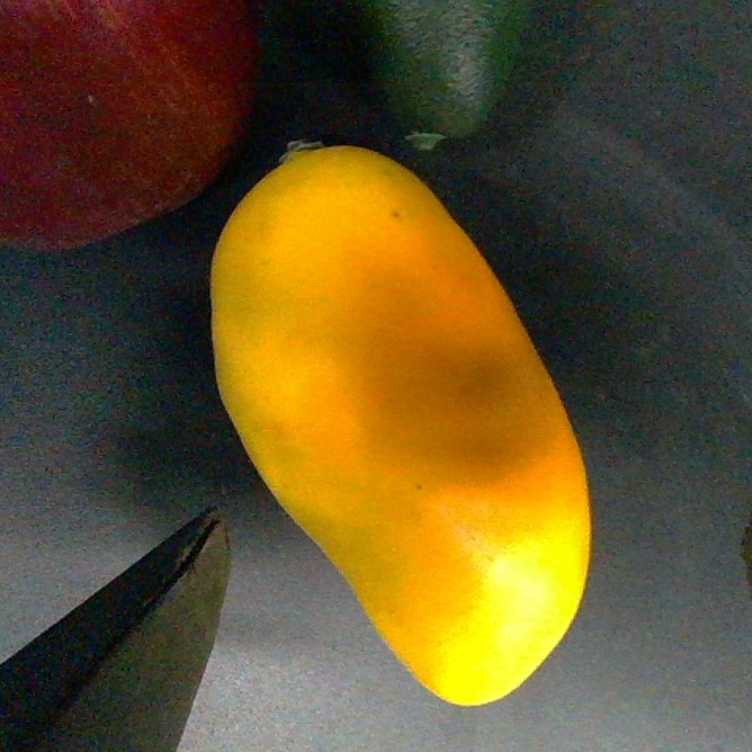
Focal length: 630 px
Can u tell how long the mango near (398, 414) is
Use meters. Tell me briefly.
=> Somewhere around 0.10 meters.
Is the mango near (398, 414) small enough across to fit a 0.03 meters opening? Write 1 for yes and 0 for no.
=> 0
